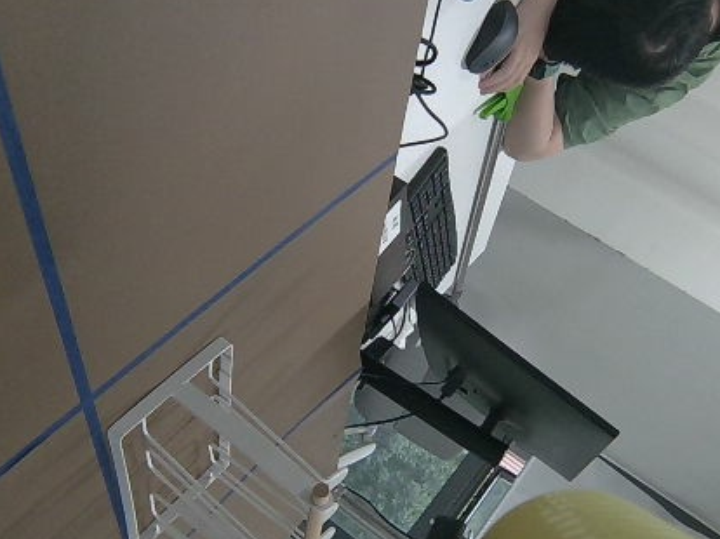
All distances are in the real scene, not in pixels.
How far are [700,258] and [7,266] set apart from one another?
7.348 ft

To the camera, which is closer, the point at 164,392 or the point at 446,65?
the point at 164,392

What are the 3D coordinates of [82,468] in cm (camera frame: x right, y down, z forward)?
(-22.2, 16.0, 66.0)

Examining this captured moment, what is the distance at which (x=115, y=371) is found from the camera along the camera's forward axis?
24.49 inches

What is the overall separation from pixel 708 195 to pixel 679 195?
9.8 centimetres

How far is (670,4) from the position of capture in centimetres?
111.3

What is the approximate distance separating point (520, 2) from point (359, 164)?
0.538 meters

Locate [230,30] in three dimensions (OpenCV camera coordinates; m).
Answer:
(-0.080, -0.148, 0.513)

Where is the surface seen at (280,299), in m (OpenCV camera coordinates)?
(-0.077, 0.030, 0.798)

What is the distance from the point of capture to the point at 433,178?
1242mm

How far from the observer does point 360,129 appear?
74.1 centimetres

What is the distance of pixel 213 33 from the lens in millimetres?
502

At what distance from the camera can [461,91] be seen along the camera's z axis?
1191 millimetres

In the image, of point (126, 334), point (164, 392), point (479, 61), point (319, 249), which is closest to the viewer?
point (126, 334)

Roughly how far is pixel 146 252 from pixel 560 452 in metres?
0.846

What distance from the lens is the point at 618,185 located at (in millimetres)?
2498

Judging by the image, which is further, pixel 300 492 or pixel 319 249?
pixel 319 249

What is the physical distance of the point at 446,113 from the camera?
118.8 centimetres

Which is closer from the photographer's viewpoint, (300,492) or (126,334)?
(126,334)

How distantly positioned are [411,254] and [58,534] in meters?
0.713

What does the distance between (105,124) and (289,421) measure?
0.630 m

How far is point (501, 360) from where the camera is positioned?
1034mm

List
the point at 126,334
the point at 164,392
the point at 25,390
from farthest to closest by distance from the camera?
the point at 164,392 > the point at 126,334 > the point at 25,390
